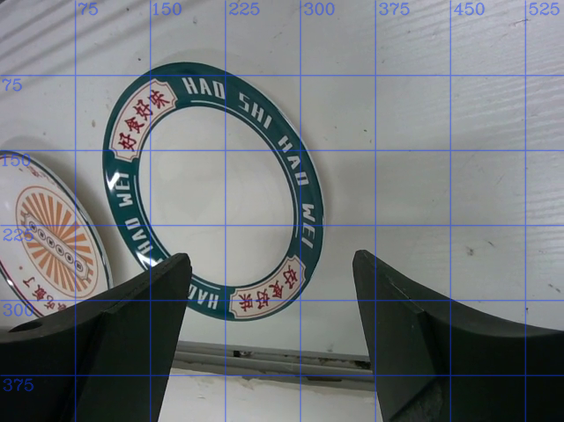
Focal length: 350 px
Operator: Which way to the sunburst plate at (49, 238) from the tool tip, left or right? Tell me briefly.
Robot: I'm going with left.
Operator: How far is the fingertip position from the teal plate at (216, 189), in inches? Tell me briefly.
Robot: About 4.3 inches straight-line.
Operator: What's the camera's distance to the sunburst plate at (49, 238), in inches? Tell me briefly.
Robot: 14.0 inches or so.
